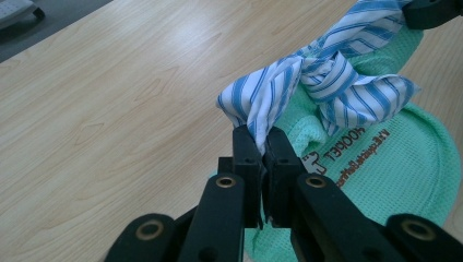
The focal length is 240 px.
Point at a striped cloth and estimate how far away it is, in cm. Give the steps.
Location: (359, 100)
Edge pixels: (309, 46), (360, 126)
Size in the image = sqrt((360 - 309)**2 + (126 - 46)**2) = 95 px
Actual size ~ 4.7 cm
Distance = focal length * actual size / size in the image = 240 * 4.7 / 95 = 11.9 cm
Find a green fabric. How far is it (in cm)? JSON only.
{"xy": [404, 180], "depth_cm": 17.6}
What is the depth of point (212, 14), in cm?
31.2
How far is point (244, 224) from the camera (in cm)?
6.2
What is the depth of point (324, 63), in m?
0.10
